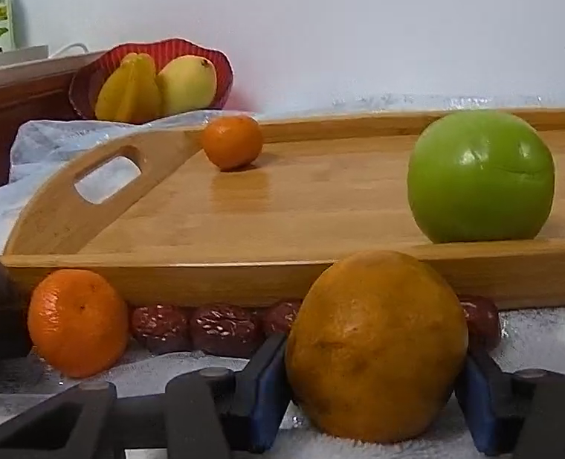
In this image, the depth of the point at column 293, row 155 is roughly 385 millimeters.
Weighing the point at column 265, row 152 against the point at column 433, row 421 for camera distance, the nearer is the point at column 433, row 421.
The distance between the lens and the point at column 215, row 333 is 192 millimeters.
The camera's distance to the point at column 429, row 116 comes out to 399 millimeters.
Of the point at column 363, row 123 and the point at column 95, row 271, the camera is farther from the point at column 363, row 123.
